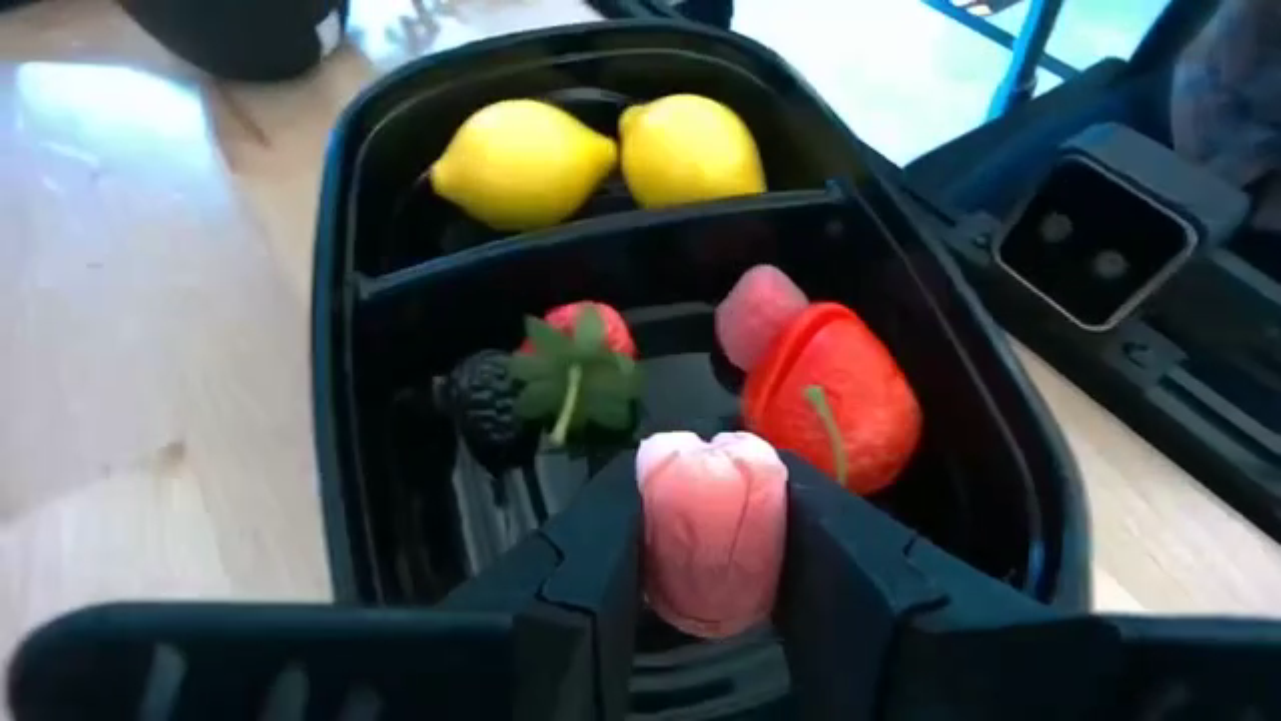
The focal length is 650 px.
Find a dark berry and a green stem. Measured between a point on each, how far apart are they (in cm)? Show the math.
Dark berry: pixel (501, 439), depth ≈ 18.1 cm
Green stem: pixel (815, 397), depth ≈ 15.8 cm
Difference across the image ≈ 8.3 cm
Depth difference = 18.1 - 15.8 = 2.3 cm
Total distance = √(difference across the image² + depth difference²) = √(8.3² + 2.3²) = 8.6 cm
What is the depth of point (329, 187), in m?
0.182
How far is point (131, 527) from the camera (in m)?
0.178
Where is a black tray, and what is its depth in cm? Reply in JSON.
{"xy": [421, 301], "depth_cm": 17.8}
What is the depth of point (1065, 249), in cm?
19.3
